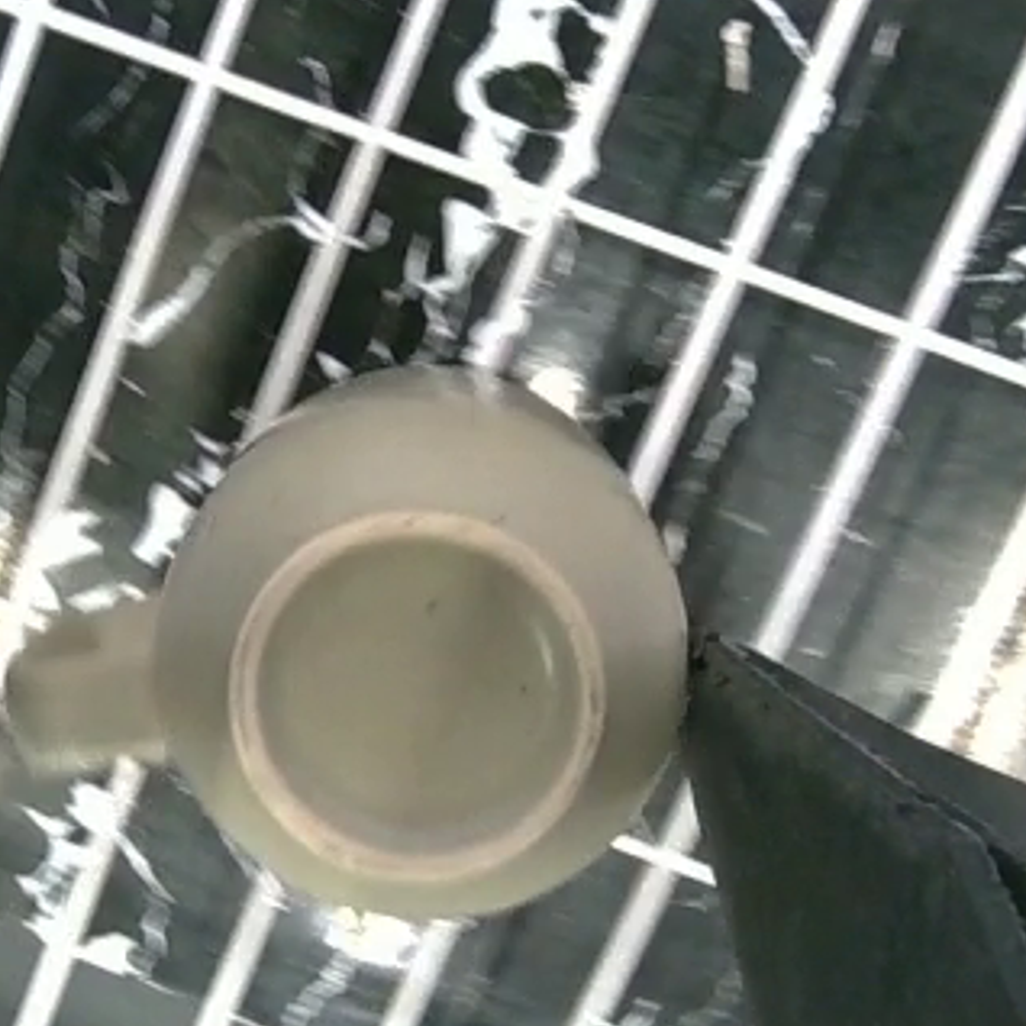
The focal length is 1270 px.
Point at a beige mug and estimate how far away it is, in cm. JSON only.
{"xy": [424, 656], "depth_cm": 13.4}
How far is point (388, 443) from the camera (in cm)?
13.9
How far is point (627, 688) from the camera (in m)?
0.136
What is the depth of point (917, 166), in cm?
21.3
